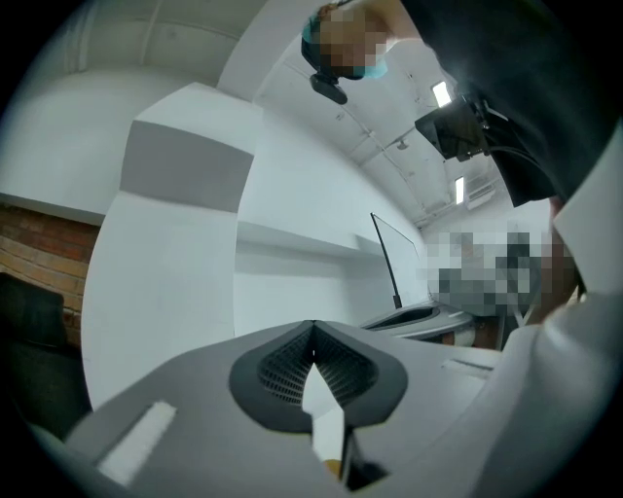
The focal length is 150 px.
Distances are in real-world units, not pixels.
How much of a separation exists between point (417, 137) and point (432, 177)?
1.206 m

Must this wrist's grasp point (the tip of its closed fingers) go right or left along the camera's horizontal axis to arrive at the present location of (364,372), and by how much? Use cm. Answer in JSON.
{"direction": "right", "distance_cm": 1.8}

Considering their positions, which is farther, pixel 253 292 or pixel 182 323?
pixel 253 292

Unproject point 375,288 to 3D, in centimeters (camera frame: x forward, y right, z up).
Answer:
(120.2, 56.2, -35.6)

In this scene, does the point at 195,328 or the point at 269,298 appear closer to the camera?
the point at 195,328

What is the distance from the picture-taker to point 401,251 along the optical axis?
3.677 ft

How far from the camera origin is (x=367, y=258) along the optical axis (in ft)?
3.879

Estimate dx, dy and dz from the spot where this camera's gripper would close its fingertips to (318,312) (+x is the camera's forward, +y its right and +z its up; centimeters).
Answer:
(63.8, 3.3, -29.5)

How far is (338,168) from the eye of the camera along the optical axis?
1.383 m

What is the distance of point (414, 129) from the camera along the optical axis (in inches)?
63.01

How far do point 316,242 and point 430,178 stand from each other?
341.8cm

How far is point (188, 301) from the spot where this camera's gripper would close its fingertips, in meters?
0.360

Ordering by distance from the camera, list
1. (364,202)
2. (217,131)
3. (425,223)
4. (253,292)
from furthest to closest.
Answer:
(425,223) → (364,202) → (253,292) → (217,131)

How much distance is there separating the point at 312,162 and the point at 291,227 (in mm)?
730

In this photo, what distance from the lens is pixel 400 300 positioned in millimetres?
726

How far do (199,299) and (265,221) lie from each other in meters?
0.362

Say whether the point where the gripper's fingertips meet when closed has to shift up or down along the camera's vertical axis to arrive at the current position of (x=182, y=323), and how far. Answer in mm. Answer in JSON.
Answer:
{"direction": "down", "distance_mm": 124}

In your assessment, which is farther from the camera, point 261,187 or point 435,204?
point 435,204

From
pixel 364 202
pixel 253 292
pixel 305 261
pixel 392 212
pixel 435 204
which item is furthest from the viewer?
pixel 435 204

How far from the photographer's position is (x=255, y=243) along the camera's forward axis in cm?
67.3

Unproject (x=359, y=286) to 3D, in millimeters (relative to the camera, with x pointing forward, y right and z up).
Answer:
(1070, 371, -295)

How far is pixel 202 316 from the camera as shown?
0.292m

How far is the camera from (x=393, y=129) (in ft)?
5.427

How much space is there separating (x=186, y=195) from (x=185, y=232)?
0.391 feet

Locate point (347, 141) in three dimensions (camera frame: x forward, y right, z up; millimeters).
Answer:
(1718, 490, 1457)

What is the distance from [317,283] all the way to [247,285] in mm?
393

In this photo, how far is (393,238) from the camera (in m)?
1.091
